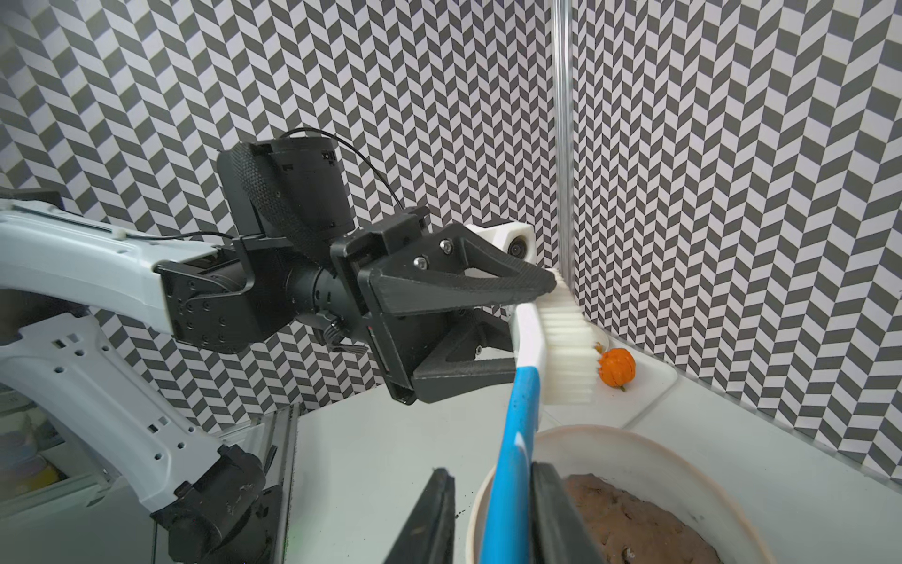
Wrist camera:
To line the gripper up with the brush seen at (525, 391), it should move 1cm right and 2cm up.
